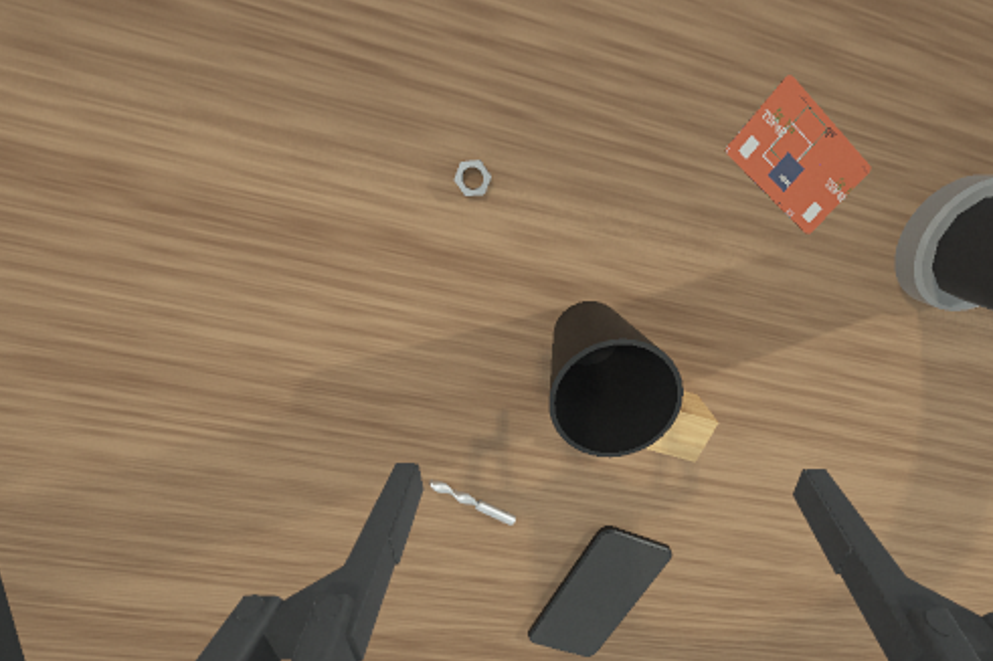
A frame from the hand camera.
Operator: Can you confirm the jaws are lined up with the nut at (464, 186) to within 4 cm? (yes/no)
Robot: No
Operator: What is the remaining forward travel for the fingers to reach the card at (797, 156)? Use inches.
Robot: 9.0 in
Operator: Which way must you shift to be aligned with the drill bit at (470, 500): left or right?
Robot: Left
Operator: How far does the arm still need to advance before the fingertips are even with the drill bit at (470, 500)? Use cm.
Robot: 16.7 cm
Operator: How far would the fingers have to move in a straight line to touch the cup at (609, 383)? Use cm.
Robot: 19.1 cm
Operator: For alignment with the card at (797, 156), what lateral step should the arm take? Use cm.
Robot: Right by 13.7 cm
